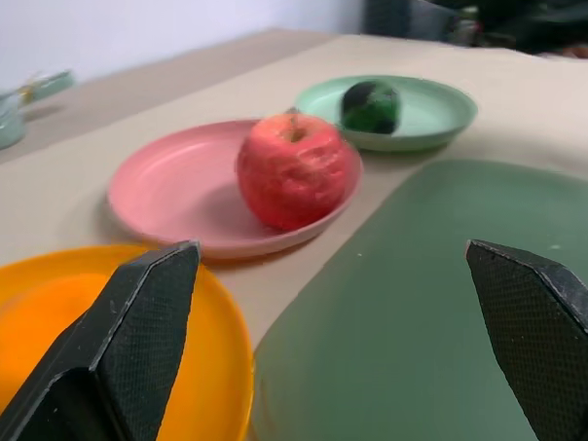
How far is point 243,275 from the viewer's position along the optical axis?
0.241 metres

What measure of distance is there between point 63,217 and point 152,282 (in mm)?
266

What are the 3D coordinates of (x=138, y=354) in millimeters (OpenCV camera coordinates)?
(-27, 23, 67)

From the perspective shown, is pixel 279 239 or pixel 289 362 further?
pixel 279 239

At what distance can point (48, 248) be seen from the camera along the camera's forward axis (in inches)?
10.39

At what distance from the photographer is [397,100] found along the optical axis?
1.206 feet

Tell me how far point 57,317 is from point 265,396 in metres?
0.091

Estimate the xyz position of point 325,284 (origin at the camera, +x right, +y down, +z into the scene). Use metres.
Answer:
(0.019, 0.038, 0.229)

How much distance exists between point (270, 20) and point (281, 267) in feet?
2.643

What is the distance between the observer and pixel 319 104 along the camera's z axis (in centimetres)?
45.5

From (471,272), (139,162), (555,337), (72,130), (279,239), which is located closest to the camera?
(555,337)

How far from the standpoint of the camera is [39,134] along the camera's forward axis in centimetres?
43.2

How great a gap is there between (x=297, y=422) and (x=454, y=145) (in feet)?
1.030

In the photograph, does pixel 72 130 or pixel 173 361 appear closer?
pixel 173 361

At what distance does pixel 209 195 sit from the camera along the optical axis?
1.017 ft

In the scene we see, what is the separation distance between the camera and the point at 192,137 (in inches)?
14.31

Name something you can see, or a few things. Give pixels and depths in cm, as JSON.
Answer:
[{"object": "apple", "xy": [295, 170], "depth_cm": 23.6}]

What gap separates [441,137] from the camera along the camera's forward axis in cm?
35.9
